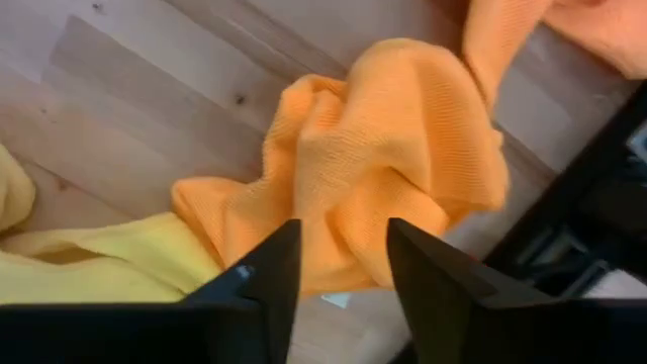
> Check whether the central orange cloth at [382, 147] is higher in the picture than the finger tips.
yes
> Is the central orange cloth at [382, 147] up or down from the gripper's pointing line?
up
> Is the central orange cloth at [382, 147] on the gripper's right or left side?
right
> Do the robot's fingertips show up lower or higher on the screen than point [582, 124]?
lower
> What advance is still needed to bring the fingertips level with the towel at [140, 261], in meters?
~0.072 m
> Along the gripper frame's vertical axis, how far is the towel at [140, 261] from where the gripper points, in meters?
down 0.060 m
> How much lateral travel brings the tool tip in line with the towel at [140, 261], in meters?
left 0.121 m
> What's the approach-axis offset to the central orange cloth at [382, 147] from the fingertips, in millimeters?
~35 mm
